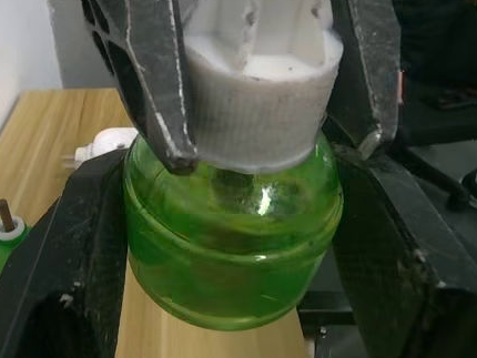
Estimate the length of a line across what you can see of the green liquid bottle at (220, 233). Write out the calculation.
Real size ≈ 3.5 cm
Edge pixels: (127, 234), (332, 232)
Apparent size = √((332 − 127)² + (234 − 232)²) = 205 px
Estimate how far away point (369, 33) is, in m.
0.067
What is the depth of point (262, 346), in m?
0.285
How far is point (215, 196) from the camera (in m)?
0.067
